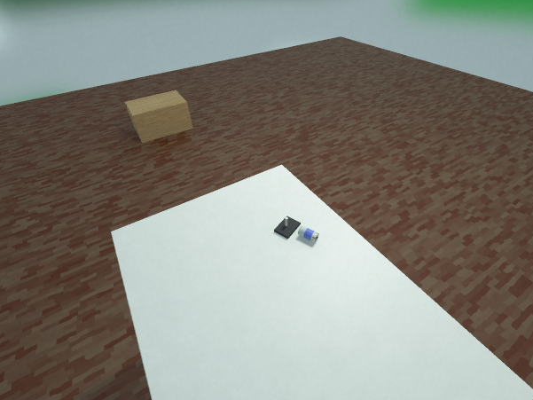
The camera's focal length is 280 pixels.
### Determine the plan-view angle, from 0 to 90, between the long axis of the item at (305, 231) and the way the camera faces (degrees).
Around 54 deg.

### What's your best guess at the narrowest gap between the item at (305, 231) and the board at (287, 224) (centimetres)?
Around 1.9 cm.

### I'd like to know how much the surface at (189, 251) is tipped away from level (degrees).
Around 0 deg.

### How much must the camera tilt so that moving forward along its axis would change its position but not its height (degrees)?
Around 43 deg.

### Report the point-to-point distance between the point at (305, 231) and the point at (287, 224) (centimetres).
Around 7.3 cm.

